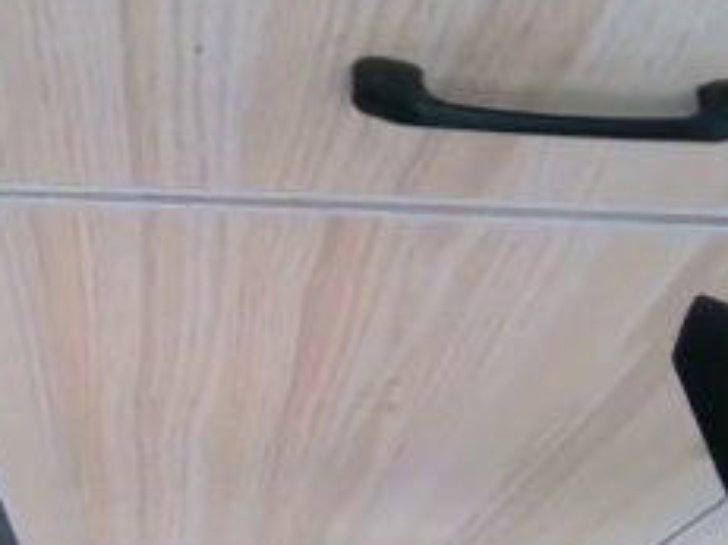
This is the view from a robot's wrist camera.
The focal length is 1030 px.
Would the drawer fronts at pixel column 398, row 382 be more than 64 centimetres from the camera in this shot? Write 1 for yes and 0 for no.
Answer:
0
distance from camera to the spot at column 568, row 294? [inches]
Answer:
17.3 inches
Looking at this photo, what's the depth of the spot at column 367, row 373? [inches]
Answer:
19.2 inches
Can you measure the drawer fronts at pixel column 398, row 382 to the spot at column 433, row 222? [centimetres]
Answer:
12.5 centimetres
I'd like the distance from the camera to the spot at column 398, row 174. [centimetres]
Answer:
36.6 centimetres
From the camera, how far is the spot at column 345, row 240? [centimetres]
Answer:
39.6 centimetres
